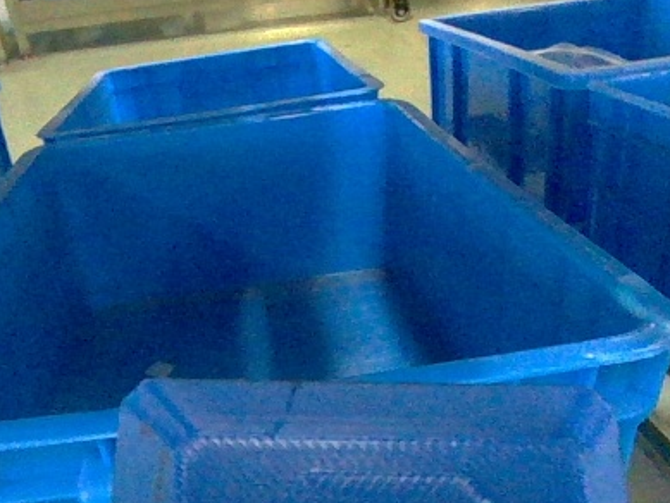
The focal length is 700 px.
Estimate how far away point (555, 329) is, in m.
0.319
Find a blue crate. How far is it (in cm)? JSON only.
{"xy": [298, 74], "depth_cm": 99.5}
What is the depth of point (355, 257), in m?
0.651
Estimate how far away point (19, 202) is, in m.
0.508
